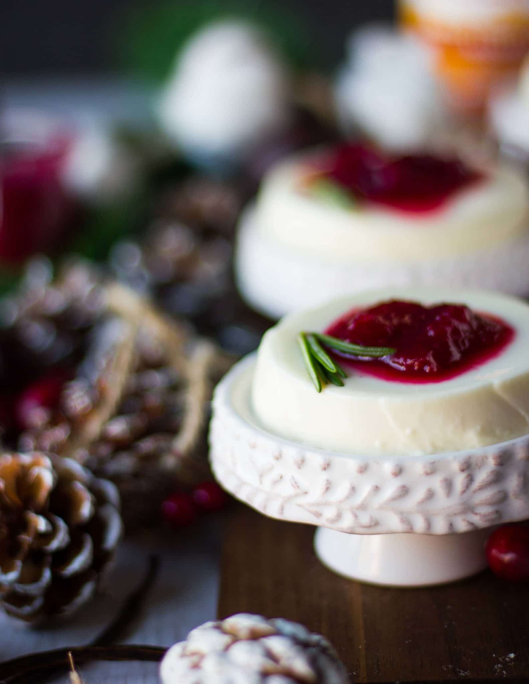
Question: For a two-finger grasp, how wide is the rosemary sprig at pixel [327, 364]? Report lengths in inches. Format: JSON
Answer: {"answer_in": 0.5}

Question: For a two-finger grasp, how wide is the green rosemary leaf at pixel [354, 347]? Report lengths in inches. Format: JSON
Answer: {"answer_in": 0.1}

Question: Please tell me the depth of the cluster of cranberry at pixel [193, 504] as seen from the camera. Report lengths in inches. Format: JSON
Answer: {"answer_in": 15.4}

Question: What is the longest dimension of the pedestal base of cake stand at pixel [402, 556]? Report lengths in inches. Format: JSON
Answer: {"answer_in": 1.7}

